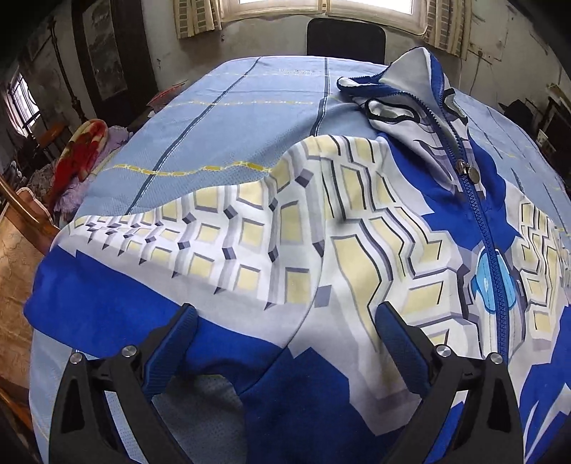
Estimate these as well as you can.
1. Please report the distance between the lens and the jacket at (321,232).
About 12.0 cm
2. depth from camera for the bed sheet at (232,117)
About 23.2 cm
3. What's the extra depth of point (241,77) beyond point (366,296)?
About 22.3 cm
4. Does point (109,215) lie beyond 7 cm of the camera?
Yep
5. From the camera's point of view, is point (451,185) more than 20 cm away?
Nope
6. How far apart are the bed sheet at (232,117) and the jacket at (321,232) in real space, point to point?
About 20.3 cm
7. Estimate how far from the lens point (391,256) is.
About 11.9 cm
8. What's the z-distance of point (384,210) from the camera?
About 13.7 cm
